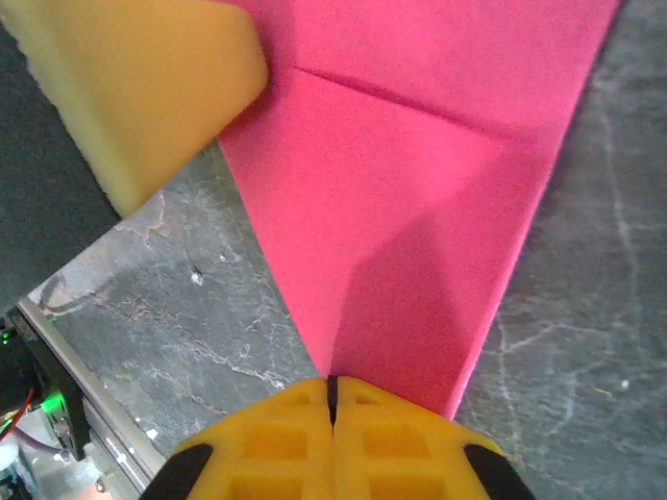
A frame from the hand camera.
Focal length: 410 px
(1) Next, the distance between the spot at pixel (593, 234) and the spot at pixel (557, 227). In centimeters, please.
Solution: 0.4 cm.
(2) What's the distance to the spot at pixel (475, 264) from the camera position (centimeters)?
Solution: 6.4 cm.
(3) The spot at pixel (383, 151) is how far from the spot at pixel (206, 117) (centimeters)?
Solution: 3.1 cm.
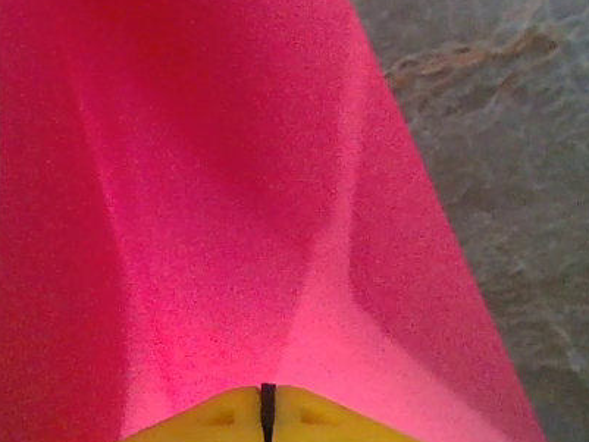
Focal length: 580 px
(4) Next, the distance between the spot at pixel (288, 11) and the spot at pixel (342, 266). In centimeters, please.
Solution: 4.3 cm.
(5) What's the distance to the spot at pixel (526, 213) from the camera position (centimeters)?
Solution: 7.4 cm.
(6) The spot at pixel (351, 121) is how far from the spot at pixel (266, 329) (centimeters)?
Solution: 5.0 cm.
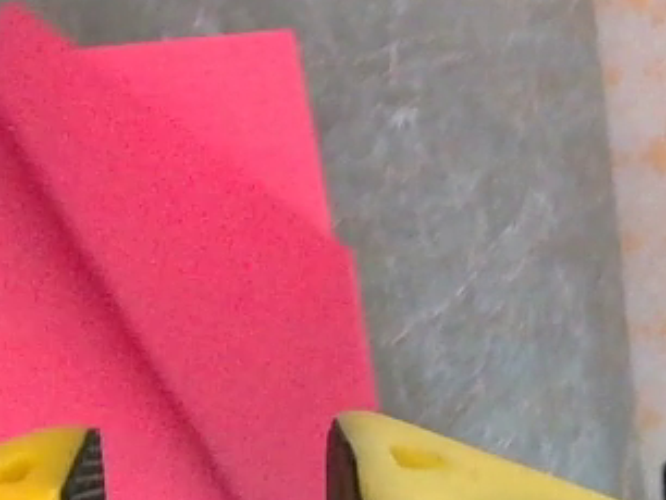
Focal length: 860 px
(7) Next, the distance between the spot at pixel (588, 425) and the spot at pixel (399, 131). In centimeters, please.
Solution: 28.5 cm.
(8) What's the distance to the spot at pixel (547, 5) from the camera position (centimeters)?
Solution: 59.8 cm.
(9) The spot at pixel (632, 133) is how far from the spot at pixel (477, 340) (centimeters)?
Solution: 37.7 cm.
